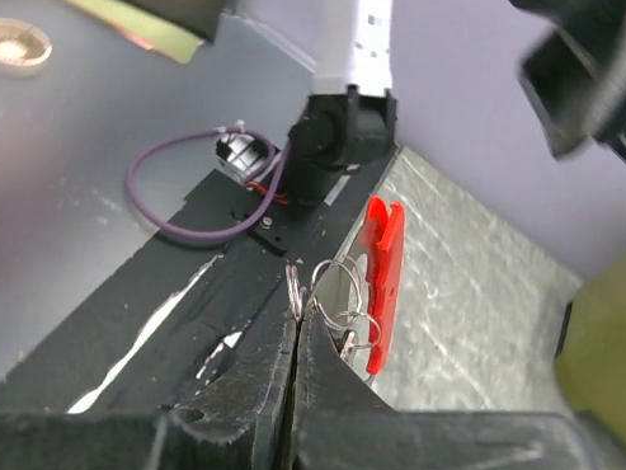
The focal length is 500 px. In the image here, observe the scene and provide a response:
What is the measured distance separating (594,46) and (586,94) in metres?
0.032

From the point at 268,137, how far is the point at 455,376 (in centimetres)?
35.7

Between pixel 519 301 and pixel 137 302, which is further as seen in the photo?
pixel 519 301

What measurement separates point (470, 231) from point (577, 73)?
1.766 feet

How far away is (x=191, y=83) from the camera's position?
620mm

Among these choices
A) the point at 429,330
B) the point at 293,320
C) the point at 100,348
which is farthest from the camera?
the point at 429,330

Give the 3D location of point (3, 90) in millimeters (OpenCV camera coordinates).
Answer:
(-294, -136, 478)

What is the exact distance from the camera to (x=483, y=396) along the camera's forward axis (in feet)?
1.756

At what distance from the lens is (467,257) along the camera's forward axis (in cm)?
68.3

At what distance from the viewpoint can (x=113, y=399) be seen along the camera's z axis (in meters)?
0.354

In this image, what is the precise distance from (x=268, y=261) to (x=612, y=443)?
1.563 feet

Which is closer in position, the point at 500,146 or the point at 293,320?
the point at 293,320

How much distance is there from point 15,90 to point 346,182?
1.235 ft

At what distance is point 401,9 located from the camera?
0.714 meters

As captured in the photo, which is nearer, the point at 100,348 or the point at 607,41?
the point at 607,41

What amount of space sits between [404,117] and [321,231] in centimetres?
31.7

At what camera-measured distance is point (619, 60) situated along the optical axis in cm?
18.0

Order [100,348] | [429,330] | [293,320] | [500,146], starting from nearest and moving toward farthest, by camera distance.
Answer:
[293,320] < [100,348] < [429,330] < [500,146]

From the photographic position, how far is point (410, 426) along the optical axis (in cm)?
3.3

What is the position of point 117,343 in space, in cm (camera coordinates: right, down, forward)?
(-15.0, 8.4, 38.0)

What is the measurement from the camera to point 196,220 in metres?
0.489

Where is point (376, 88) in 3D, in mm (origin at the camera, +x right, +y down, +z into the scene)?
(60, -138, 476)

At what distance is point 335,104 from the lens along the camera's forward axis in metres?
0.470
